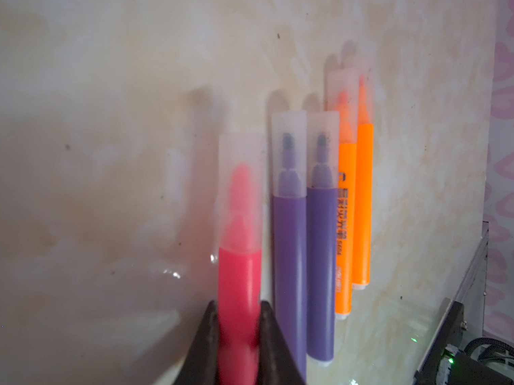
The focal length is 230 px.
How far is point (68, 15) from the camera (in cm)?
6.1
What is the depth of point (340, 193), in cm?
12.4
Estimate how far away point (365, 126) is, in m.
0.131
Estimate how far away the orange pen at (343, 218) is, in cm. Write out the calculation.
Real span ≈ 13.5 cm
Edges: (343, 69), (343, 318)
Span in the image = 318 - 69 = 249 px
Depth = focal length · real span / span in the image = 230 · 13.5 / 249 = 12.5 cm
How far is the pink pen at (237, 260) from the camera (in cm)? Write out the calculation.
Real span ≈ 1.4 cm
Edges: (218, 260), (261, 261)
Span in the image = √((261 - 218)² + (261 - 260)²) = 43 px
Depth = focal length · real span / span in the image = 230 · 1.4 / 43 = 7.5 cm
